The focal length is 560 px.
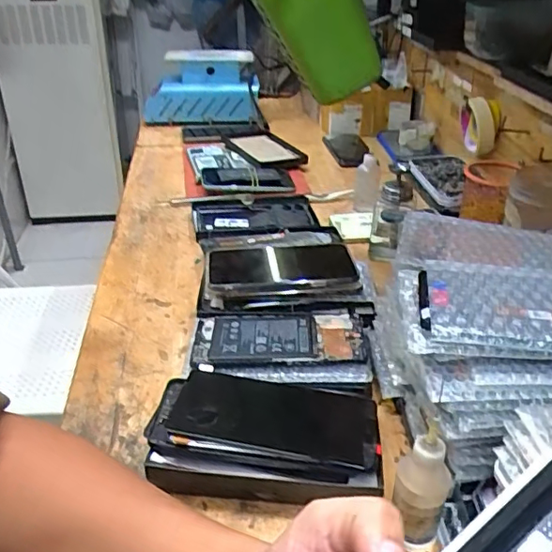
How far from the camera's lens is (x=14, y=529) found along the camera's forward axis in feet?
1.103

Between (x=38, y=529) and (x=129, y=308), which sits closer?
(x=38, y=529)

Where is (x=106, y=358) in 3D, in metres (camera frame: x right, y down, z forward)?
(-0.165, 0.080, 0.543)

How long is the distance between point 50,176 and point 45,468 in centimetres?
179.9

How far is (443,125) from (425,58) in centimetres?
13.8

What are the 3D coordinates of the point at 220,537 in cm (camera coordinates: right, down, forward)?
(-3.1, 14.4, 30.7)

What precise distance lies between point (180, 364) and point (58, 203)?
64.45 inches

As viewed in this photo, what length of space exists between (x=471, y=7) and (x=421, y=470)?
0.609 m

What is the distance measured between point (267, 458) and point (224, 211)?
447 mm

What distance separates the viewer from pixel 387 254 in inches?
28.86

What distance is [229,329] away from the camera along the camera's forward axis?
0.542m

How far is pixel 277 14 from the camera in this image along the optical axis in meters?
0.403

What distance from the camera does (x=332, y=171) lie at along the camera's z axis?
964mm

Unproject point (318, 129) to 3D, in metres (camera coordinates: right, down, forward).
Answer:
(0.087, -0.301, 1.141)

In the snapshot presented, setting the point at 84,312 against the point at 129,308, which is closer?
the point at 129,308

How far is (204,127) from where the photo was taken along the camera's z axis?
1.100 m

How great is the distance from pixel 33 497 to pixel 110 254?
15.67 inches

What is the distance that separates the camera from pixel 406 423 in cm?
47.7

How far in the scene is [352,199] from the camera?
86.5cm

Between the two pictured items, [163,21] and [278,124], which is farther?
[163,21]

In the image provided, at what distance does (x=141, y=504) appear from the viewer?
33.1 cm

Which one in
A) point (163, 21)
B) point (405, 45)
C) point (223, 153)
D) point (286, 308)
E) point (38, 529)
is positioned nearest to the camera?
point (38, 529)

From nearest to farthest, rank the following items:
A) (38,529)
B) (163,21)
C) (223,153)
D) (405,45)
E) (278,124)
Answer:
(38,529)
(223,153)
(405,45)
(278,124)
(163,21)
